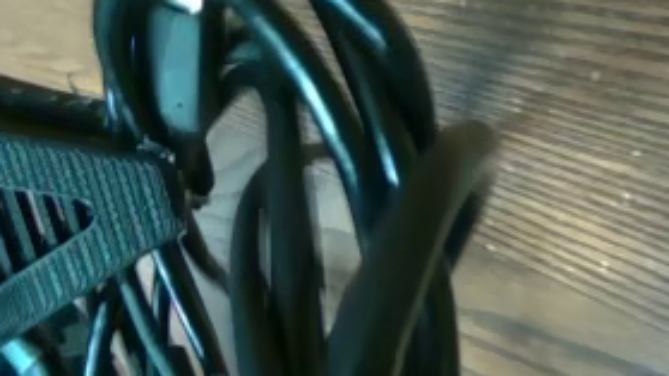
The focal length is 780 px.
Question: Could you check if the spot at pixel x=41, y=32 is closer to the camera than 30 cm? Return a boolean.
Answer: false

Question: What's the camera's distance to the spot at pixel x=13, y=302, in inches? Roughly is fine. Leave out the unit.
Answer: 5

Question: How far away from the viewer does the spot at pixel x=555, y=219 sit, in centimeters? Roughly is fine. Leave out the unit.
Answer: 19

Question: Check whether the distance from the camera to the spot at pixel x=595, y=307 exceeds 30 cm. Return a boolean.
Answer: false

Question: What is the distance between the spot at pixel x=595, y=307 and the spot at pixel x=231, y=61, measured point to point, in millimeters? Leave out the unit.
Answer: 108

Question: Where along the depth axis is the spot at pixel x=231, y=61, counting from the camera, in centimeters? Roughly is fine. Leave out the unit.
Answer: 13

